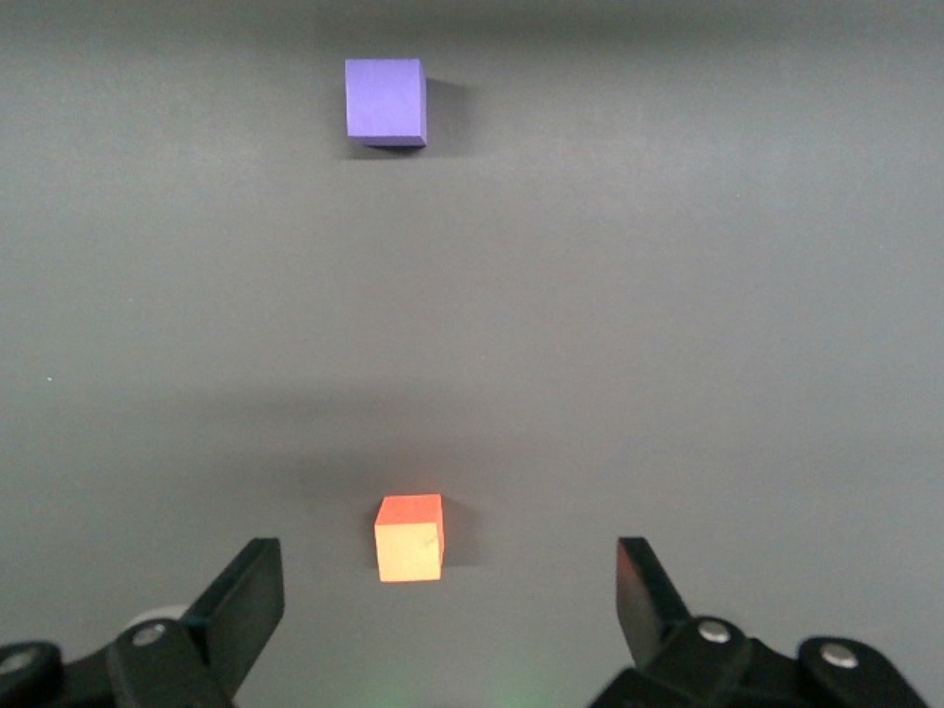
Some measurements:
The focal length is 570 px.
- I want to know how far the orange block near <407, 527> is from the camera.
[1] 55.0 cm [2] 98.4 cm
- [1]
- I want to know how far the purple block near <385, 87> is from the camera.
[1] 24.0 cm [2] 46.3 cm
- [2]
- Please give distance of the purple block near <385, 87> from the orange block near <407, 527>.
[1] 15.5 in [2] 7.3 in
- [1]
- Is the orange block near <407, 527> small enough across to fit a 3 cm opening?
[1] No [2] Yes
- [1]
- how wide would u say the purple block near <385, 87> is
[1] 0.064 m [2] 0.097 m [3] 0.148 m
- [1]
